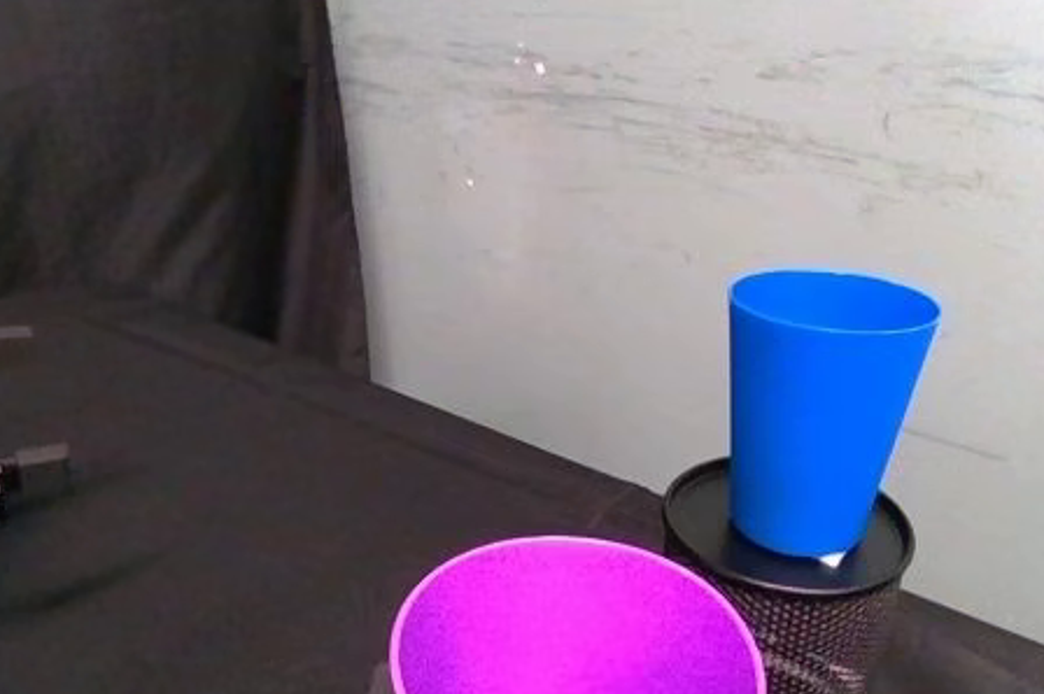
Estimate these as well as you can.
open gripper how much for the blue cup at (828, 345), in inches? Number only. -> 2.0
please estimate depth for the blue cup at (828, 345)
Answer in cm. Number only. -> 26.2
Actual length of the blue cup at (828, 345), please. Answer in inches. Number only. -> 3.7
